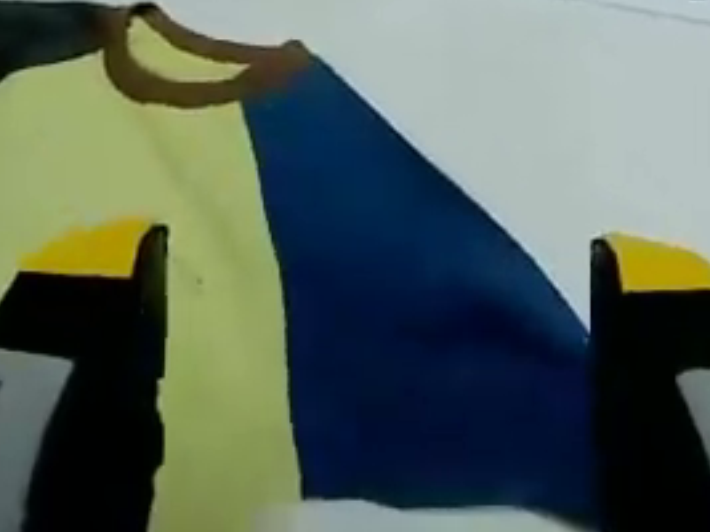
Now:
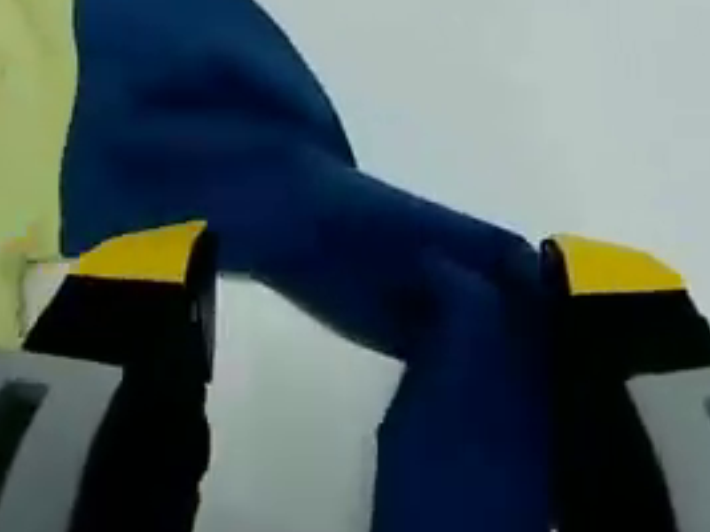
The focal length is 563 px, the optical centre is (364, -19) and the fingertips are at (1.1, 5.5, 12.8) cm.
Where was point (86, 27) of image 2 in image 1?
[282, 232]
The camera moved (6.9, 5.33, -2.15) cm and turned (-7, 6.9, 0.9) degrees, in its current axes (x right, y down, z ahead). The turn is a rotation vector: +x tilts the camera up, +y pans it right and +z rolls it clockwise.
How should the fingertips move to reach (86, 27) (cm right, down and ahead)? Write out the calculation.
Match in image 1: (282, 232)
Lens distortion: too large to triangulate
Depth by eye ≈ 22.8 cm
Right of the camera ≈ -12.4 cm
Down from the camera ≈ 2.1 cm
From the fingertips = (right, down, depth) - fingertips = (-12.4, 2.1, 22.8) - (1.1, 5.5, 12.8) = (-13.5, -3.4, 10.0) cm
Between the fingers? no
